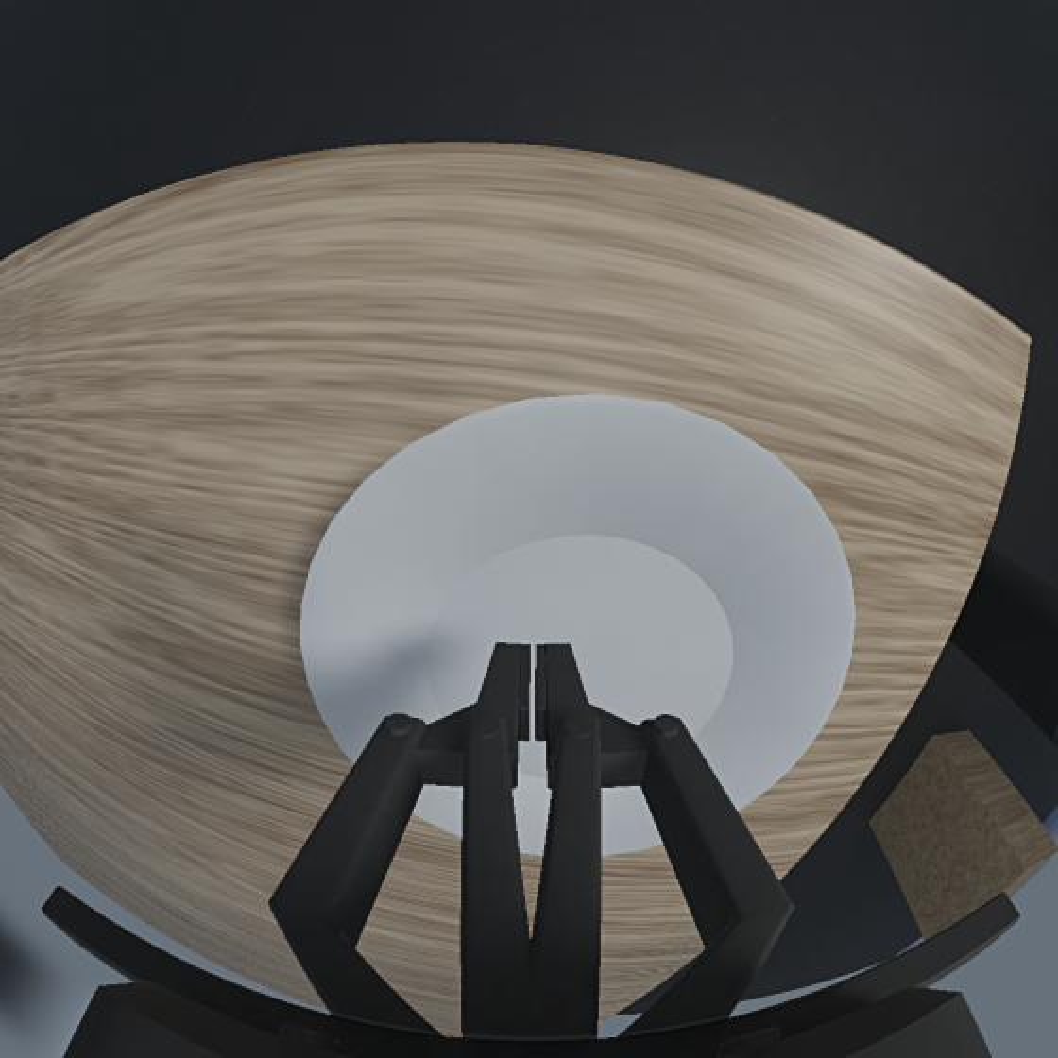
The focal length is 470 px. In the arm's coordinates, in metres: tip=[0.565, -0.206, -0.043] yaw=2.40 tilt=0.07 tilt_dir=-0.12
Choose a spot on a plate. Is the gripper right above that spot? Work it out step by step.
Plate: at (594, 563)
Where the gripper would land: (539, 594)
Error right in the picture ≈ 0.015 m
Error up in the picture ≈ 0.011 m
Picture right, in the arm's axes = (cos(yaw), sin(yaw)) = (cos(2.40), sin(2.40)) = (-0.737, 0.675)
Picture up, in the arm's axes = (-sin(yaw), cos(yaw)) = (-0.675, -0.737)
Move = error right * picture right + error up * picture up = 0.015 * (-0.737, 0.675) + 0.011 * (-0.675, -0.737) = (-0.018, 0.002) m
New position = tip + move = (0.565, -0.206) + (-0.018, 0.002) = (0.547, -0.204) m
Length of the move = sqrt((-0.018)^2 + 0.002^2) = 0.018 m
Lined up (within 0.02 m)? 0.018 < 0.02, so yes
